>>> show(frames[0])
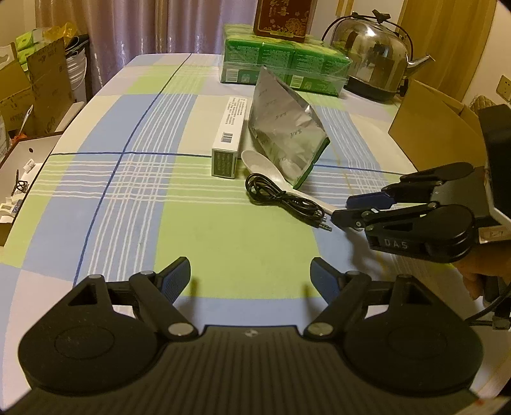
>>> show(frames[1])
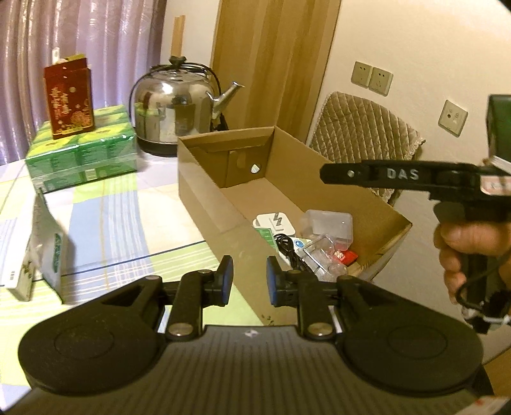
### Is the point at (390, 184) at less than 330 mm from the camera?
yes

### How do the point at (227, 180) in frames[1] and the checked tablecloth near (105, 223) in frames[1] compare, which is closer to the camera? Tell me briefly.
Going with the checked tablecloth near (105, 223) in frames[1].

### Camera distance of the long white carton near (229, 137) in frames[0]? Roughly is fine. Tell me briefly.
246 mm or so.

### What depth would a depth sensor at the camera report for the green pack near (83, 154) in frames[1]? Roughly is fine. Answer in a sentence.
It's roughly 393 mm from the lens.

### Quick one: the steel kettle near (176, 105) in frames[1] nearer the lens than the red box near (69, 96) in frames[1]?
no

